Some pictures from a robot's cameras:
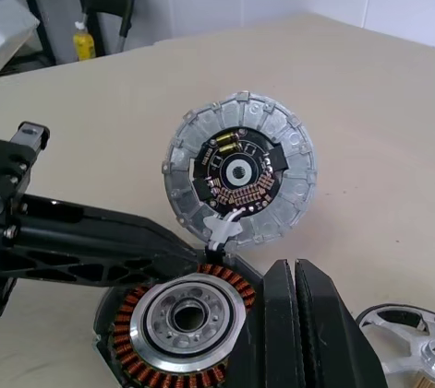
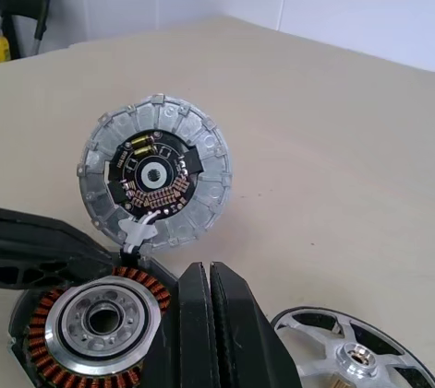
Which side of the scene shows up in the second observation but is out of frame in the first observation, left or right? Right
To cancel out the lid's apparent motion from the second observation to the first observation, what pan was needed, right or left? Right
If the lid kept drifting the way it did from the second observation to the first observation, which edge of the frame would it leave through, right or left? Right
